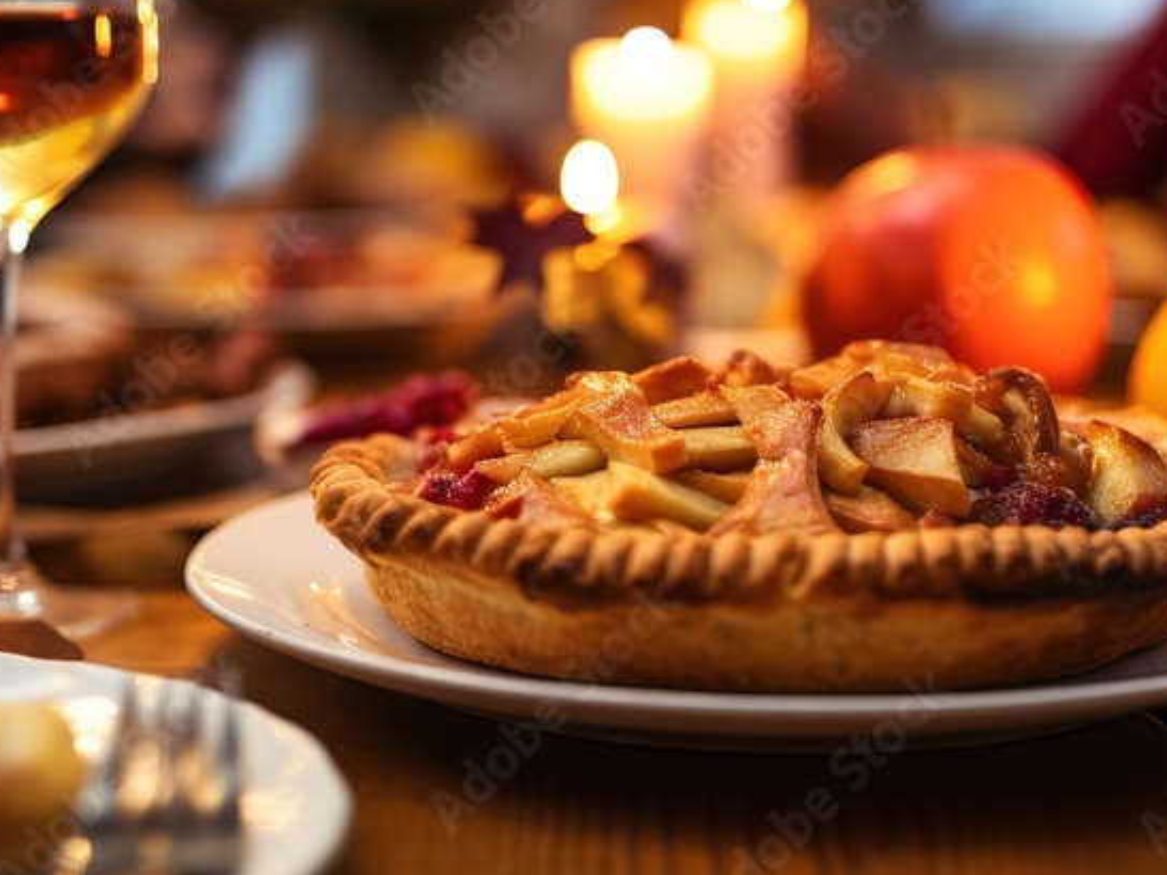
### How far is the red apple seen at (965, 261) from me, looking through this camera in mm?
885

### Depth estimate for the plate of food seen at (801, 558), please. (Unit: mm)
540

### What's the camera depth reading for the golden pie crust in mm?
539

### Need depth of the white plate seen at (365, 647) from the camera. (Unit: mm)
600

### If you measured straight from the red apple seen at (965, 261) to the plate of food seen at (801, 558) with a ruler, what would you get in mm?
358

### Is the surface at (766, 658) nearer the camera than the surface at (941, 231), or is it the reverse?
surface at (766, 658)

